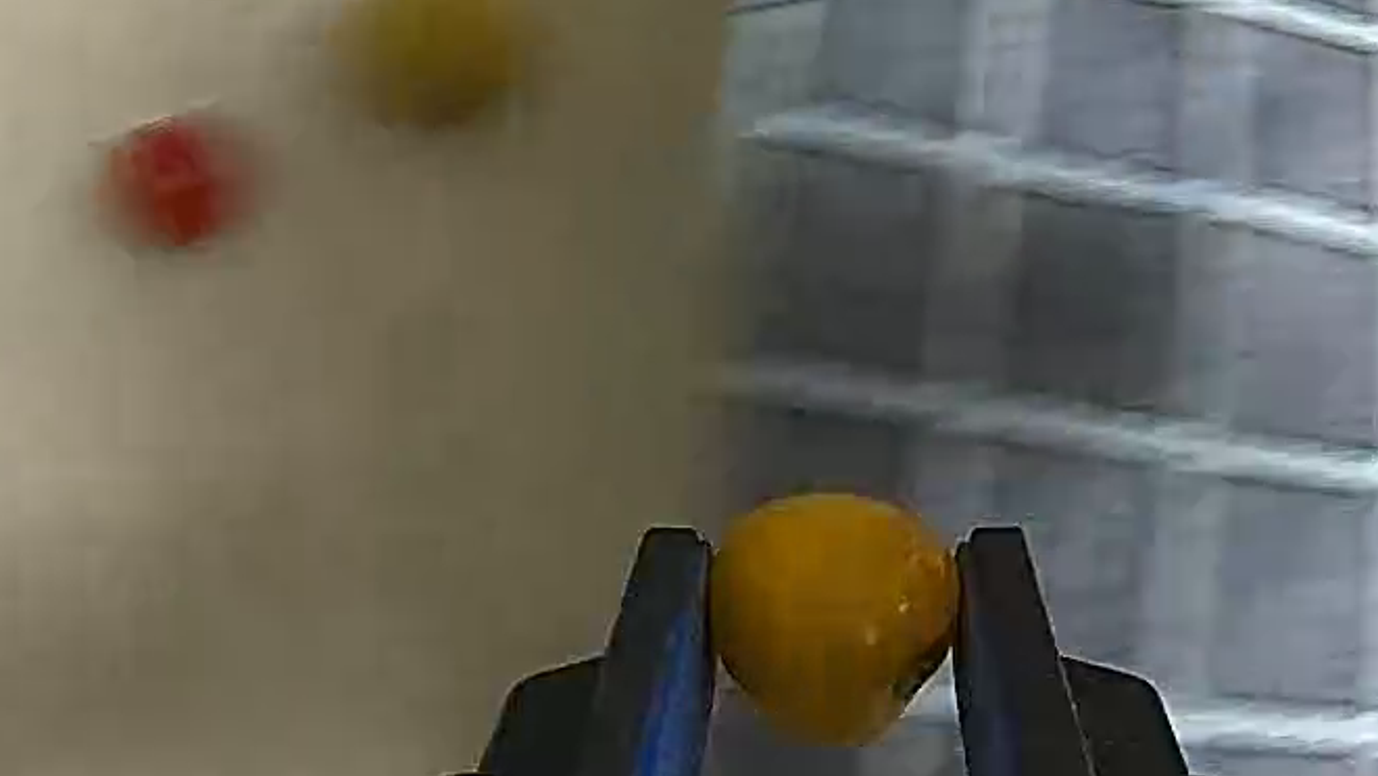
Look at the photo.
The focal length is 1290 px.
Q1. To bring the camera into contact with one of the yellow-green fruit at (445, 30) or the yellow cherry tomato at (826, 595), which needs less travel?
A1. the yellow cherry tomato

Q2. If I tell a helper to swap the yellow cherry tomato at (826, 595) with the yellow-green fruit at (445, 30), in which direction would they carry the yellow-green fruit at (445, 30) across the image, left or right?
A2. right

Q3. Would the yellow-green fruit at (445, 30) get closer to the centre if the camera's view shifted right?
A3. no

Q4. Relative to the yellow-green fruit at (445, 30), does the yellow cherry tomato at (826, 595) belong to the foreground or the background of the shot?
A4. the foreground

